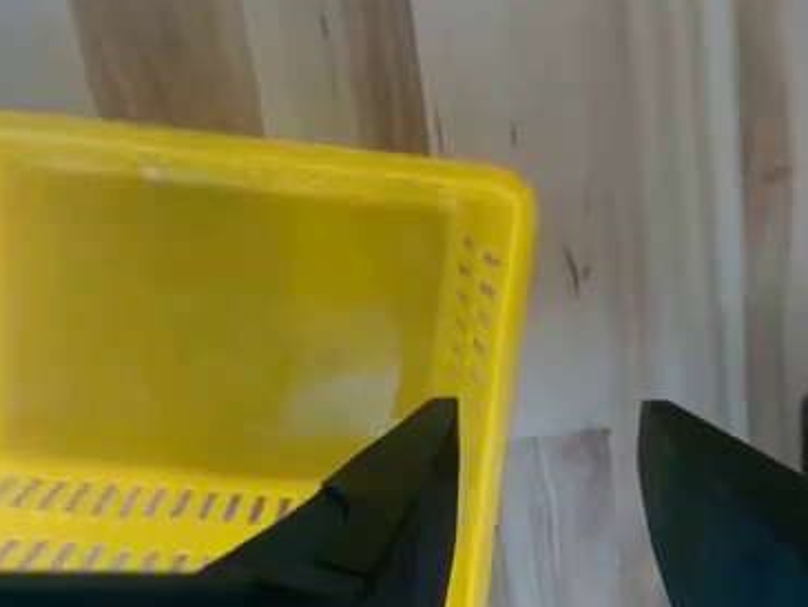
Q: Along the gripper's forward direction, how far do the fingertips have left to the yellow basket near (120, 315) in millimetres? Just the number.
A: 92
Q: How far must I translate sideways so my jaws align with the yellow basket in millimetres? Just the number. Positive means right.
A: -117
